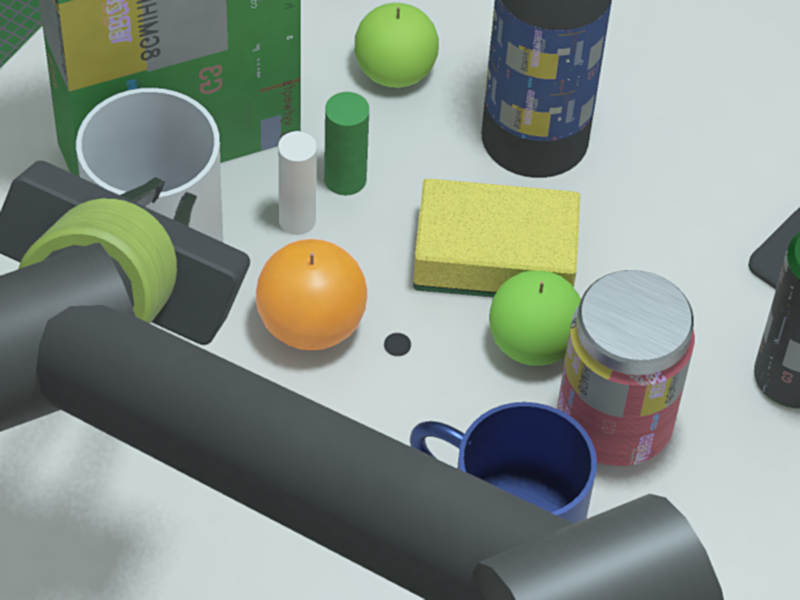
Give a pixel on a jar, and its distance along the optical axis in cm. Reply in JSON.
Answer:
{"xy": [628, 364], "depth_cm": 136.5}

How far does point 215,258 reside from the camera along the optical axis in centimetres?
121.8

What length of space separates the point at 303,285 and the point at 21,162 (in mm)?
253

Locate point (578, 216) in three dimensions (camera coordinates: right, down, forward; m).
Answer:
(0.118, -0.055, 1.529)

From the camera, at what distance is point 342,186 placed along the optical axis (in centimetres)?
157.0

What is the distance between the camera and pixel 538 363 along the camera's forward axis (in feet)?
4.851

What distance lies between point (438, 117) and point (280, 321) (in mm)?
237

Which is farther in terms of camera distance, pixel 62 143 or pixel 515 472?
pixel 62 143

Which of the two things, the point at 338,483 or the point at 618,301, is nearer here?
the point at 338,483

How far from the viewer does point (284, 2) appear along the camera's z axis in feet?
4.874

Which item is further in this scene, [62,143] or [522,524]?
[62,143]

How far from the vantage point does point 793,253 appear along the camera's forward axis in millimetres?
1394

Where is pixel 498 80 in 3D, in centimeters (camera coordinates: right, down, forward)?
(6.6, -14.6, 153.7)

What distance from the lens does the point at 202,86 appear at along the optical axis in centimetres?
151.8

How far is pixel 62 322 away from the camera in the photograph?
1049 millimetres

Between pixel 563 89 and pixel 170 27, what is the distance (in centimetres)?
26.2

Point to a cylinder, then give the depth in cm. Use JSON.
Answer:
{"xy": [346, 143], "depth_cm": 153.2}

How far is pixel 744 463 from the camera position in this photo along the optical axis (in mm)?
1463

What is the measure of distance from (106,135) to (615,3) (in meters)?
0.415
